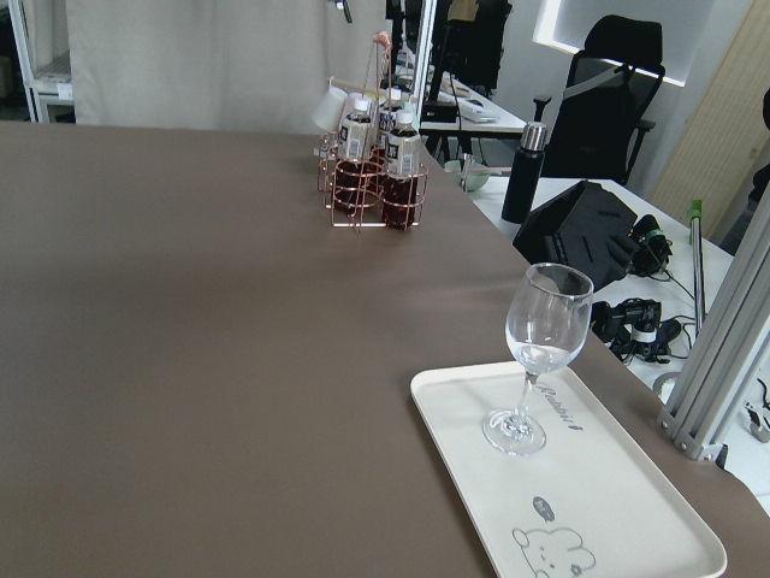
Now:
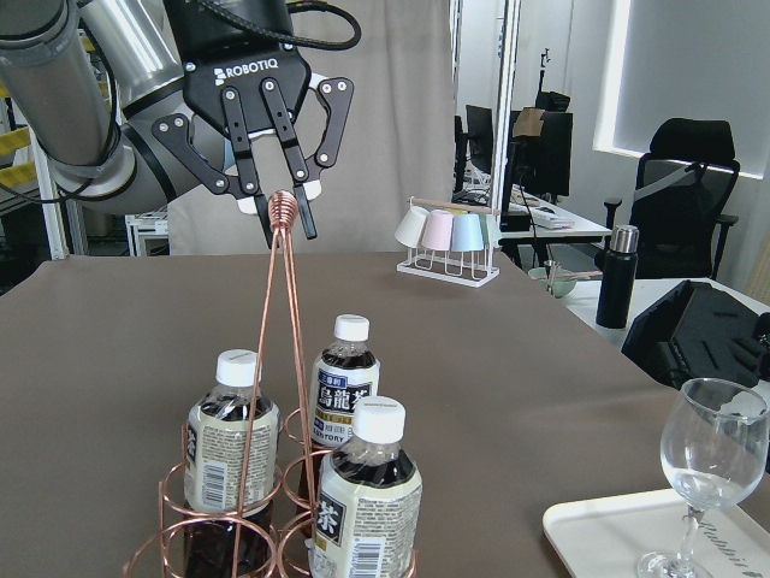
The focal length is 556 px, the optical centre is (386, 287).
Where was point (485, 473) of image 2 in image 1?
[369, 345]
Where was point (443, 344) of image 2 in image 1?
[349, 230]
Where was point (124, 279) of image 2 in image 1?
[21, 147]
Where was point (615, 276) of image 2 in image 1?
[522, 172]
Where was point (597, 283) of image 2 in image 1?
[507, 179]
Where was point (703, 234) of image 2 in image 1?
[621, 138]
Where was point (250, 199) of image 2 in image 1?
moved
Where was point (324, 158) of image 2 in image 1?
moved
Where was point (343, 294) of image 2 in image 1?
[256, 175]
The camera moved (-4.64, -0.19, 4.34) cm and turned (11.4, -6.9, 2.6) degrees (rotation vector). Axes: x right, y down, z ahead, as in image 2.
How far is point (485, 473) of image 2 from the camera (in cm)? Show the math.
Match in image 1: (369, 345)
Lens distortion: small
With the camera's turn undone = (369, 345) rotated by (-11.4, 6.9, -2.6) degrees = (442, 461)
Parallax in x = 442 − 485 = -43 px
Pixels from centre = 442 − 386 = 56 px
Depth = (focal length × move right − pixels from centre × move ahead) / parallax = (556 × (-4.64) − 56 × 4.34) / (-43) = (-2579.84 − 243.04) / (-43) = -2822.88 / (-43) = 65.6 cm
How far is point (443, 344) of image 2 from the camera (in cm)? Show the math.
Match in image 1: (349, 230)
Lens distortion: small
With the camera's turn undone = (349, 230) rotated by (-11.4, 6.9, -2.6) degrees = (416, 341)
Parallax in x = 416 − 443 = -27 px
Pixels from centre = 416 − 386 = 30 px
Depth = (focal length × move right − pixels from centre × move ahead) / parallax = (556 × (-4.64) − 30 × 4.34) / (-27) = (-2579.84 − 130.2) / (-27) = -2710.04 / (-27) = 100.4 cm
